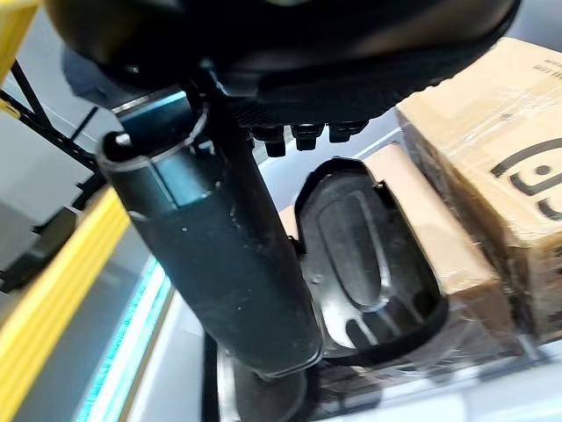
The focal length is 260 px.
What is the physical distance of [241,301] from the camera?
0.253 feet

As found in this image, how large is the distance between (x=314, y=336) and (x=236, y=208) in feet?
0.188

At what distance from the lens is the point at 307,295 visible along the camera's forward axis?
3.64 inches

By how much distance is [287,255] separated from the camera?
8.3cm

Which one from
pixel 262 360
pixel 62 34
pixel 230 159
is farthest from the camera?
pixel 262 360

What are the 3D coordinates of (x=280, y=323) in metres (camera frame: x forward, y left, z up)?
(0.085, 0.000, -0.033)

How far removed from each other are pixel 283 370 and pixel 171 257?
0.059 m

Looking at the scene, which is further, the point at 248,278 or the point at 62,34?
the point at 248,278

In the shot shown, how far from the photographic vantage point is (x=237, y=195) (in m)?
0.068

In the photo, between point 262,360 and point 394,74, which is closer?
point 394,74

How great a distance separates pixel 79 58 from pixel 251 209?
0.045 meters

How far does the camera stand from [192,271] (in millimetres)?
70

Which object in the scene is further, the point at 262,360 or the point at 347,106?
the point at 262,360

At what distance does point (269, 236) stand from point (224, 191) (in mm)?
20

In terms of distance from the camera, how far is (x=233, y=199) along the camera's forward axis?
6.7cm

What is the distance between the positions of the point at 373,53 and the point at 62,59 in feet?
0.185

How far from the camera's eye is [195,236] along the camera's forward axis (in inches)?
2.55

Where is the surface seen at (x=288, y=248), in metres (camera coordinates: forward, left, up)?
(0.085, -0.003, -0.009)

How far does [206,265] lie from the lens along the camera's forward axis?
70 millimetres

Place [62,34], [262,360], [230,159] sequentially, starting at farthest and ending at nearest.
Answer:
[262,360]
[230,159]
[62,34]

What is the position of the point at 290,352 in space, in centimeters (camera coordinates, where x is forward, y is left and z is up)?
(9.1, -0.4, -4.6)

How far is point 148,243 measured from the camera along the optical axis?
0.215ft
